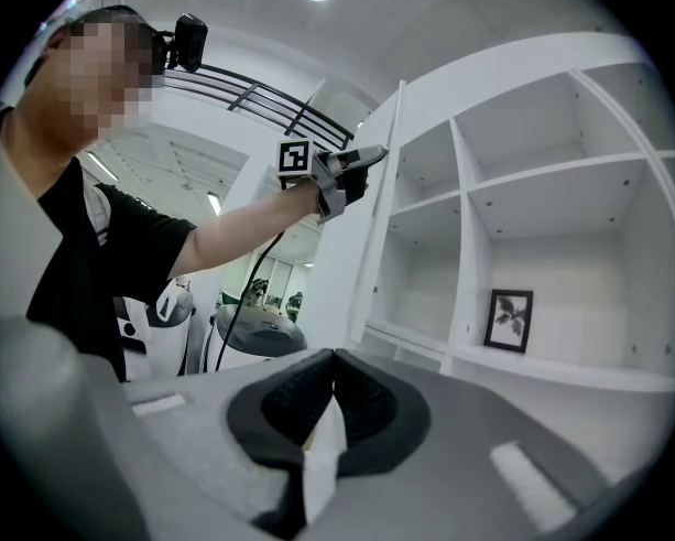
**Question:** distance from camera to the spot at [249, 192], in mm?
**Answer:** It's roughly 1323 mm from the lens.

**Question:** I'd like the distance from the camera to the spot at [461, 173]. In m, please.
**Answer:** Depth: 0.289 m.

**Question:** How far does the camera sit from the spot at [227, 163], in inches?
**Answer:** 70.4 in or so.

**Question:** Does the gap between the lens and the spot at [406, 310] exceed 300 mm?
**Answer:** Yep.

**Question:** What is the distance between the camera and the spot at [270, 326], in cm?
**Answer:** It's about 77.6 cm away.

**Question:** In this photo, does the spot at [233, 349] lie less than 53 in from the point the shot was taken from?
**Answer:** Yep.

